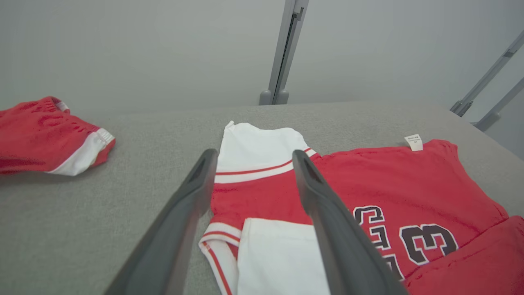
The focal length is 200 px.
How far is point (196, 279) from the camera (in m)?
0.19
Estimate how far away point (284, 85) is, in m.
0.73
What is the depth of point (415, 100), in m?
0.58
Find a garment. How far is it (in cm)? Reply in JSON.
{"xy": [51, 144], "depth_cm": 21.9}
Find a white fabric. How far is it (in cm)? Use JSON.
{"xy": [75, 165], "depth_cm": 23.1}
